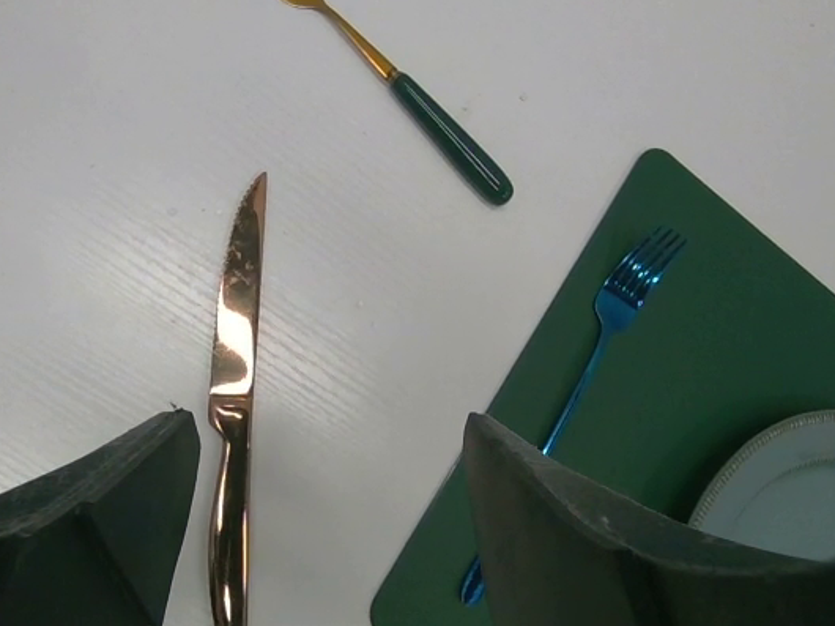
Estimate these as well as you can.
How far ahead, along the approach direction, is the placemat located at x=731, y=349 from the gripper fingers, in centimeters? 14 cm
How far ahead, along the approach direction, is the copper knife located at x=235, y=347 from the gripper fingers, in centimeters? 10 cm
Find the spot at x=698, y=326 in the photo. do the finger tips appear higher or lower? Lower
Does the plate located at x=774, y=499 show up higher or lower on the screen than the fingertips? Lower
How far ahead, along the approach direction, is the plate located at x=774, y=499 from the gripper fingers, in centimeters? 7 cm
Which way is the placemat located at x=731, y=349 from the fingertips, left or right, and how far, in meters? Right: 0.22 m
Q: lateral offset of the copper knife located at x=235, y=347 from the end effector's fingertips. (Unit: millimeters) Left: 48 mm
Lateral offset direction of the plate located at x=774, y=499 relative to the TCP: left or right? Right
